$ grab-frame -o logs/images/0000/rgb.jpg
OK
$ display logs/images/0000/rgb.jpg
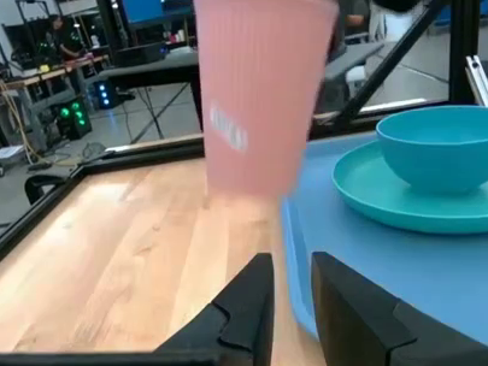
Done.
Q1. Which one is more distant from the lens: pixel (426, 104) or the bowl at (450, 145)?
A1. The more distant is pixel (426, 104).

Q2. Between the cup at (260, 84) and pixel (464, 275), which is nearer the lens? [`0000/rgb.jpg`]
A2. The cup at (260, 84), by the look of it.

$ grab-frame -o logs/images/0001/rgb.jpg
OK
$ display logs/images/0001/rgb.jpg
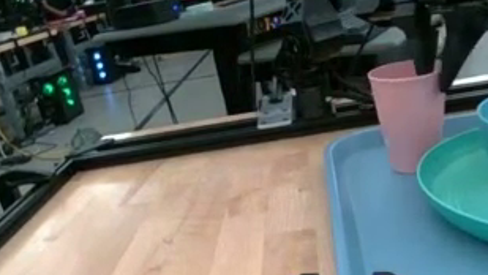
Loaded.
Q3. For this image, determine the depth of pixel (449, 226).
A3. That's 16.6 in.

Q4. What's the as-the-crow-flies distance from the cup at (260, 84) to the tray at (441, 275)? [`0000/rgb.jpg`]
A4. Straight line: 9.4 in.

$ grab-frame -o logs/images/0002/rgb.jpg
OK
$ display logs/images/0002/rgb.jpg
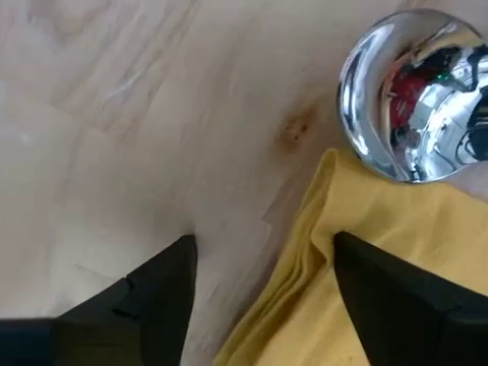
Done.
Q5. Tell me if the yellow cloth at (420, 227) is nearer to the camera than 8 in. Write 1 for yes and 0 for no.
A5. 1

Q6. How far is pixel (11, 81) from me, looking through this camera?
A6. 3.1 in, roughly.

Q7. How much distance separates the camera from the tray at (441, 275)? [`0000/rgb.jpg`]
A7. Around 13.0 in.

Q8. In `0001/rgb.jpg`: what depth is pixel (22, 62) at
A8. Roughly 175.4 in.

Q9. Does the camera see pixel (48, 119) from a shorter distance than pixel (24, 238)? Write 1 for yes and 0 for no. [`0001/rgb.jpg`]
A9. 0

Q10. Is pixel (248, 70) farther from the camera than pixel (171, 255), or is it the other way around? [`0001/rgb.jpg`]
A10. Pixel (248, 70), it's more distant.

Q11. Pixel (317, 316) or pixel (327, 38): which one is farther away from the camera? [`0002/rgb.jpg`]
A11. Pixel (317, 316) is farther.

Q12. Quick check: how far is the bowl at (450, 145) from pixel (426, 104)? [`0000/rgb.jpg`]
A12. About 17.7 in, straight-line.

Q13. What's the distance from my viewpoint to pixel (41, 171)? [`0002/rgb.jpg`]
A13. I'd say 3.5 in.

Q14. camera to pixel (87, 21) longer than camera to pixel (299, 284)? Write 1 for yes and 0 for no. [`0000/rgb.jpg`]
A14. 1

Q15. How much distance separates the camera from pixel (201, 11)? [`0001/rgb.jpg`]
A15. I'd estimate 53.2 in.

